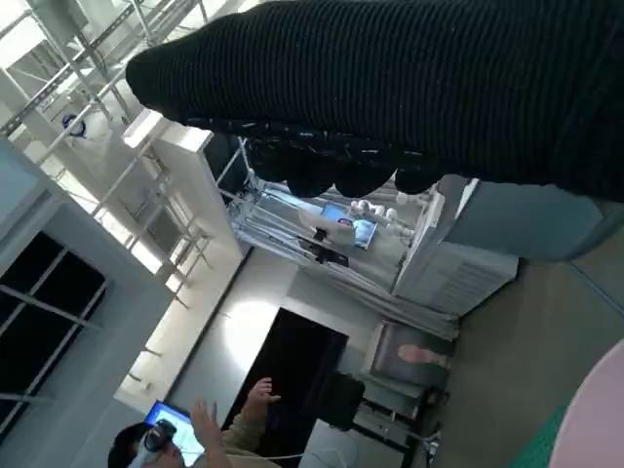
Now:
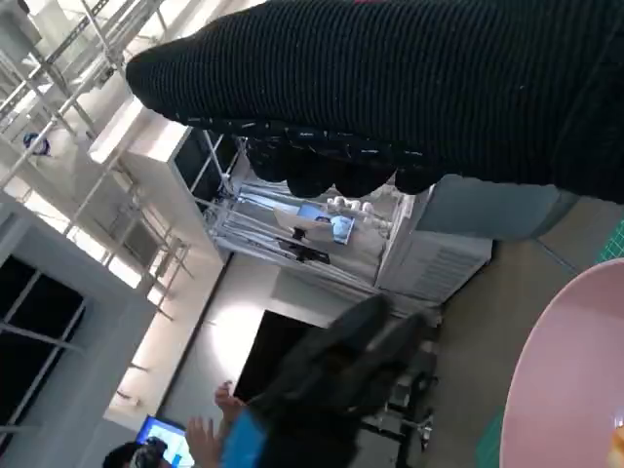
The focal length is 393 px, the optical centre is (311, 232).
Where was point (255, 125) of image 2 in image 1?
on the gripper
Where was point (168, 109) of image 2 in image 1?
on the gripper
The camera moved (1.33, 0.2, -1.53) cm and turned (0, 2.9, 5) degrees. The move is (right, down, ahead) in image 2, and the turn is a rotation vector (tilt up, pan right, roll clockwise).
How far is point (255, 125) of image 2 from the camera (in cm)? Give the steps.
Match in image 1: it moves with the camera, so can't triangulate
Depth ≈ 10.1 cm
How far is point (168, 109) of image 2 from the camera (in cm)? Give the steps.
Match in image 1: it moves with the camera, so can't triangulate
Depth ≈ 10.3 cm
